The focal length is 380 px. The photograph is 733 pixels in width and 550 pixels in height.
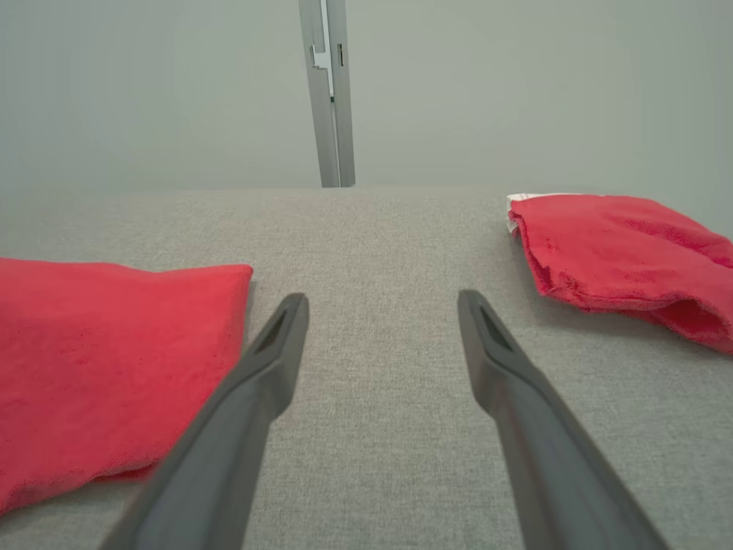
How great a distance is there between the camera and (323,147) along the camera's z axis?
763 mm

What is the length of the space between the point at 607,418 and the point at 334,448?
14.8 centimetres

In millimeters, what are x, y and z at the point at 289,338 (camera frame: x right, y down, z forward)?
(-19, 16, 93)

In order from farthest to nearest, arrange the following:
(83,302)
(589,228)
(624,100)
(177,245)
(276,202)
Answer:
(624,100) > (276,202) > (177,245) > (589,228) > (83,302)

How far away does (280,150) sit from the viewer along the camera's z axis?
30.20 inches

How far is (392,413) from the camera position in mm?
210

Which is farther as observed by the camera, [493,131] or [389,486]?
[493,131]

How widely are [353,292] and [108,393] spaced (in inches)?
6.41

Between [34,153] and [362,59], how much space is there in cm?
72.9

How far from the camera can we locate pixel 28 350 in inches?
7.92

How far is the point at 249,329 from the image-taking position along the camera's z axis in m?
0.260

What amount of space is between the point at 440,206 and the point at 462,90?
0.399 metres

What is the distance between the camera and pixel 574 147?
73.2 centimetres

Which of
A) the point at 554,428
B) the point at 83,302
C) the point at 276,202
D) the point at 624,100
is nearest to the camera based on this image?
the point at 554,428

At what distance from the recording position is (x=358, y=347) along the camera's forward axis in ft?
0.807

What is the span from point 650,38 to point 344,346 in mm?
774

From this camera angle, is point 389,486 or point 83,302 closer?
point 389,486

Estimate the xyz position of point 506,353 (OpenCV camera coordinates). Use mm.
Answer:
(31, 17, 83)

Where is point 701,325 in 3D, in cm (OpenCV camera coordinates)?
(20.5, 3.1, 22.3)

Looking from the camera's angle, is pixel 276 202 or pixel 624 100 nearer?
pixel 276 202

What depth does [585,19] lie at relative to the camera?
24.28 inches

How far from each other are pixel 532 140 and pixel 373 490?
735 millimetres

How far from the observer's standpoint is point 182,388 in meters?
0.193
